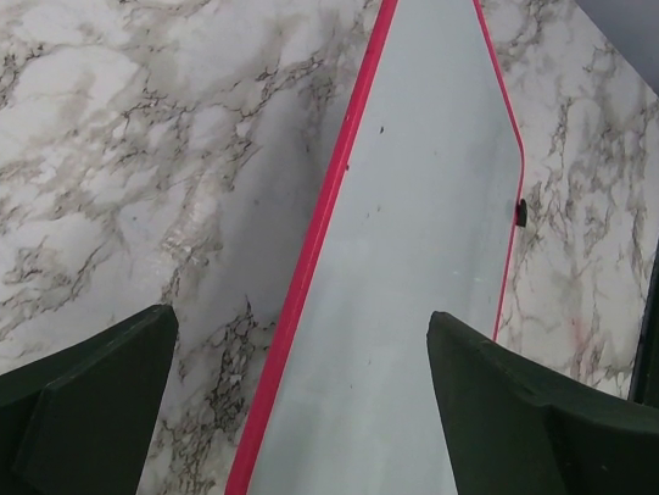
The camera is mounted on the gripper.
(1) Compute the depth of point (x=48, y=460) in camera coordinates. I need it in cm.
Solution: approx. 8.0 cm
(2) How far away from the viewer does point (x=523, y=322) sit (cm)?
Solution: approx. 47.0 cm
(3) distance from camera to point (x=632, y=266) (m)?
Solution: approx. 0.580 m
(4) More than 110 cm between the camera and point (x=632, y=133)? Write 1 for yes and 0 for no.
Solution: 0
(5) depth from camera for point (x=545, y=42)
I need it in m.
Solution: approx. 0.595 m
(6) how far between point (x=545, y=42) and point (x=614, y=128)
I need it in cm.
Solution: approx. 14.7 cm
